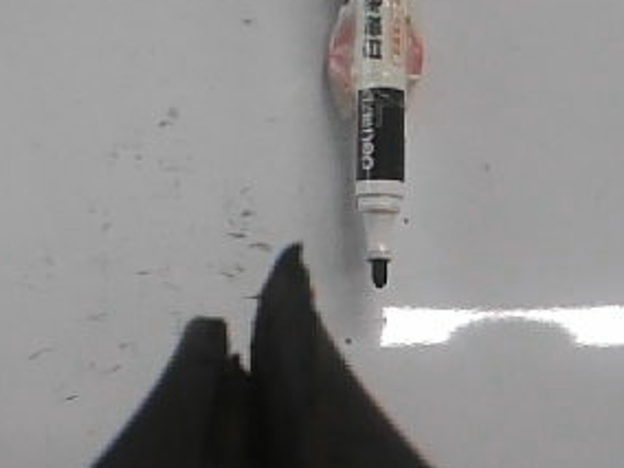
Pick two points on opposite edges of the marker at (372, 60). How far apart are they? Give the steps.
Physical size ≈ 1.7 cm
Endpoints: (351, 60), (408, 61)
Apparent size = sqrt((408 - 351)^2 + (61 - 60)^2) = 57 px
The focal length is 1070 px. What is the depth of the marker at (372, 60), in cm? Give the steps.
Depth = focal length * physical size / apparent size = 1070 * 1.7 / 57 = 31.9 cm
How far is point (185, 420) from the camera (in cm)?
9.8
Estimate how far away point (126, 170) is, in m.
0.340
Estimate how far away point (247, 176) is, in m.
0.338
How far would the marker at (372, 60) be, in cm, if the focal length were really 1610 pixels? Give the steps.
Depth = focal length * physical size / apparent size = 1610 * 1.7 / 57 = 48.0 cm
